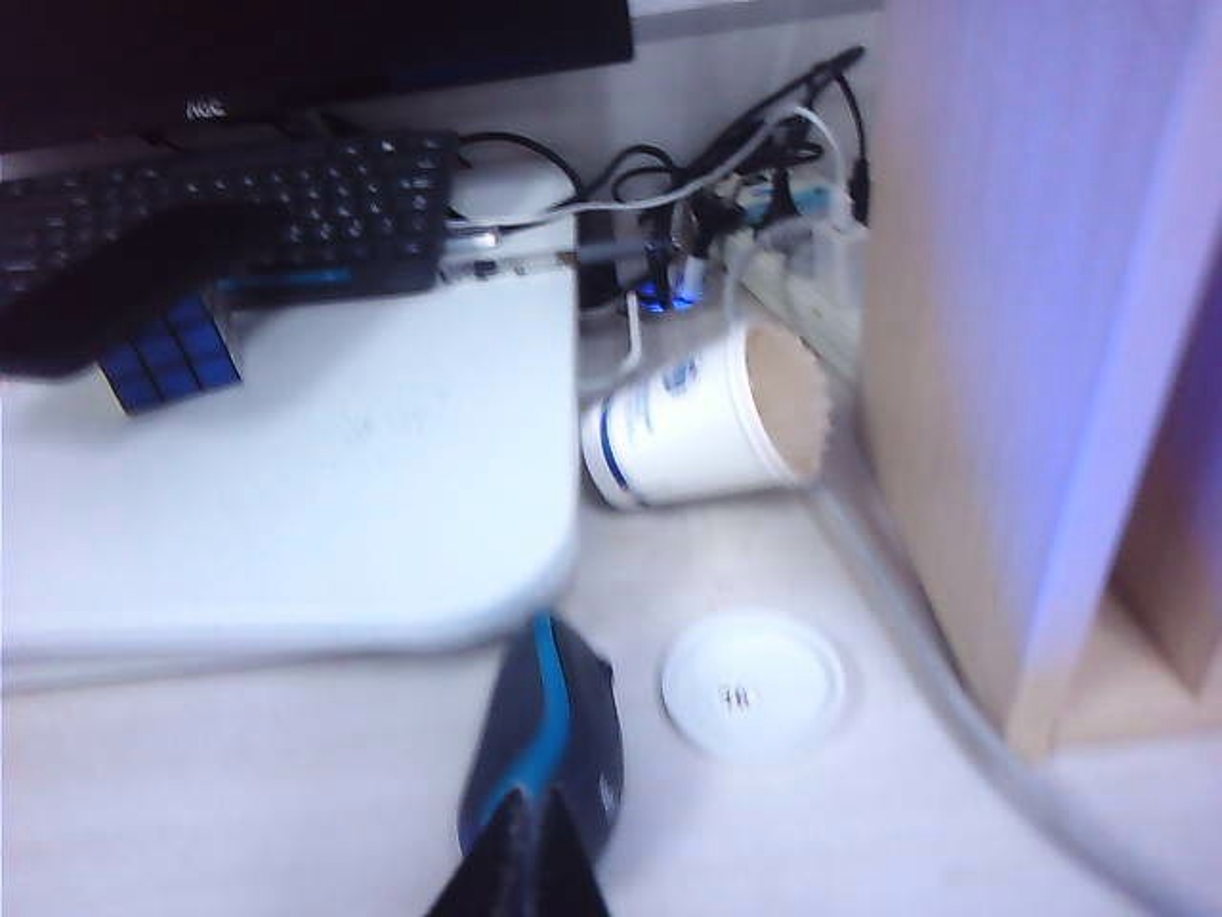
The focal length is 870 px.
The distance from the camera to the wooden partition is 26 cm.
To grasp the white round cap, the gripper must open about 7 cm.
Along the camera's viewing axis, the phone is 41 cm out.
